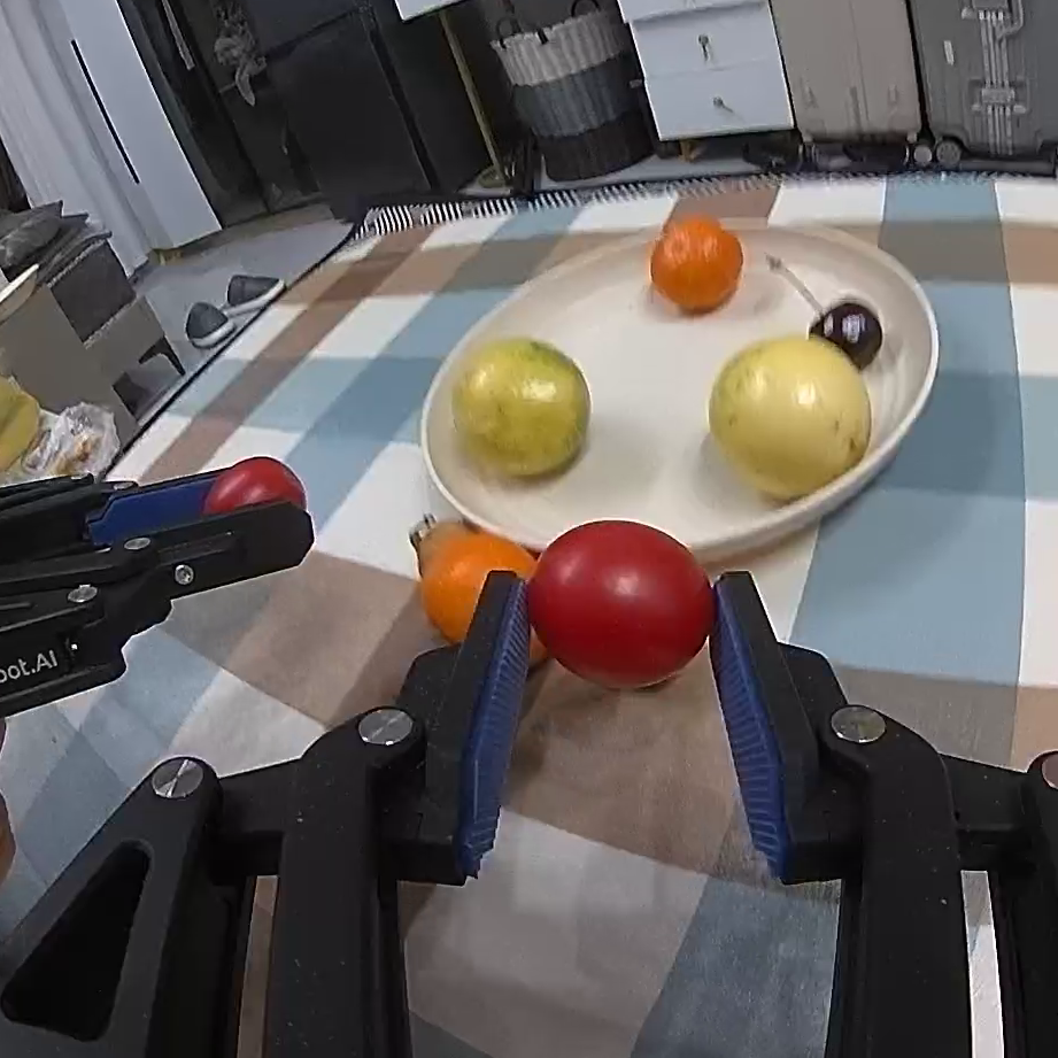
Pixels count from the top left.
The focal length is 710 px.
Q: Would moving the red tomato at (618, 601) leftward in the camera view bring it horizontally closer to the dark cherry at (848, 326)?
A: no
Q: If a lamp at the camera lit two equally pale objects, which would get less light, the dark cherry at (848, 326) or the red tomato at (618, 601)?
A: the dark cherry
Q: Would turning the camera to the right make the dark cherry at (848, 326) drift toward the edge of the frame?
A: no
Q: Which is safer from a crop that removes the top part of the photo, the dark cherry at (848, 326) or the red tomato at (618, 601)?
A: the red tomato
